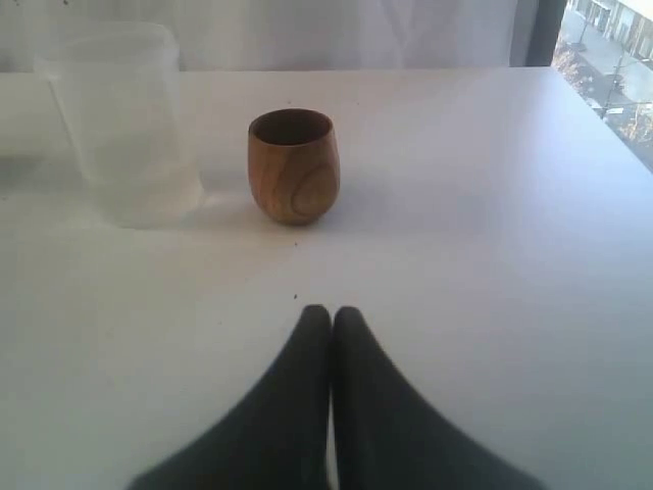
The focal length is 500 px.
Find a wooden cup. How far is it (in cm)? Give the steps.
Position in the image: (292, 163)
Opposite edges: (293, 108), (293, 226)
Size in pixels = 226 − 108 = 118 px
Real size ≈ 10.6 cm
Depth = focal length × real size / size in pixels = 500 × 10.6 / 118 = 44.9 cm
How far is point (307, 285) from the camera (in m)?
0.396
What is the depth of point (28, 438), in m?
0.298
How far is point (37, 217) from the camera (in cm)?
48.0
